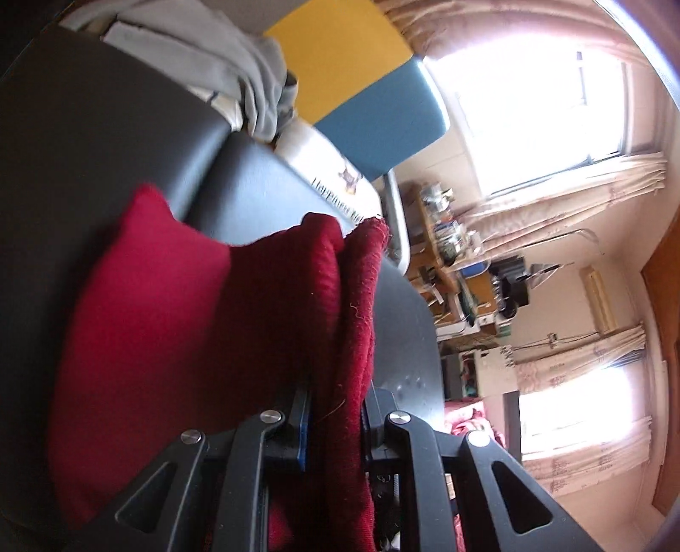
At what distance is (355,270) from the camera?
0.11 m

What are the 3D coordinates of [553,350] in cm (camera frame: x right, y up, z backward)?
(260.5, -67.3, -221.0)

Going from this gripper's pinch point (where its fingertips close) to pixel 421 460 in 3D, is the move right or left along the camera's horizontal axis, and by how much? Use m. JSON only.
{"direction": "right", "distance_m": 0.023}

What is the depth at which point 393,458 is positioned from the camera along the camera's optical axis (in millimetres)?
63

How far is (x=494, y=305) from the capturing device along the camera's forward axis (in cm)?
208.5

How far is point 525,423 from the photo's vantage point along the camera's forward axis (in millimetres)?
2185

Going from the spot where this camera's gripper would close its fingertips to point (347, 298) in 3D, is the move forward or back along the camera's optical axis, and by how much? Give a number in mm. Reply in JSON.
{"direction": "back", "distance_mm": 28}

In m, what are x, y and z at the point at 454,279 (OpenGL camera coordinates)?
(0.772, 0.093, -1.544)

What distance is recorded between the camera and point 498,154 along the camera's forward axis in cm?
119.6

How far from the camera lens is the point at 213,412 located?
13.3 centimetres

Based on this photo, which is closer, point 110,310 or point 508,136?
point 110,310

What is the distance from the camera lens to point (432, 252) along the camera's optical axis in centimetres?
123.5

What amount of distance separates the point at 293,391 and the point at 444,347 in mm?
3238

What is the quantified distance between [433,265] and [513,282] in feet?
5.42

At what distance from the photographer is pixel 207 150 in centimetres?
27.4

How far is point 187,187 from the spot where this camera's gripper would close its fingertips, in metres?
0.25

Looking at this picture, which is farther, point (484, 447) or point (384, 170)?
point (384, 170)

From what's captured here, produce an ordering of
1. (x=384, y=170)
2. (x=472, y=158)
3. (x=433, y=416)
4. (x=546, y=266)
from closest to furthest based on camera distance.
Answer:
(x=433, y=416) → (x=384, y=170) → (x=472, y=158) → (x=546, y=266)

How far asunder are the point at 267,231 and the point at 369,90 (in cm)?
72.5

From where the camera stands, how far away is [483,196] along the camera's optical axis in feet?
4.86

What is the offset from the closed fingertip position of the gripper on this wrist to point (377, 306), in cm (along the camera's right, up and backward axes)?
(9.1, 0.7, -41.6)

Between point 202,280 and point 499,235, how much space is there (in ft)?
6.02

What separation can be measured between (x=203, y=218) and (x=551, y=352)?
11.331 feet

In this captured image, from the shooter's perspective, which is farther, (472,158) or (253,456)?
(472,158)

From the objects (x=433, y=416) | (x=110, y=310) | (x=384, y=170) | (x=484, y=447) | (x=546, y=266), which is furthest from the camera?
(x=546, y=266)

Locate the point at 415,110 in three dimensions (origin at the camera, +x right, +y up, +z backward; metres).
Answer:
(0.303, 0.687, -0.764)

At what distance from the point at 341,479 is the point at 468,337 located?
328.3cm
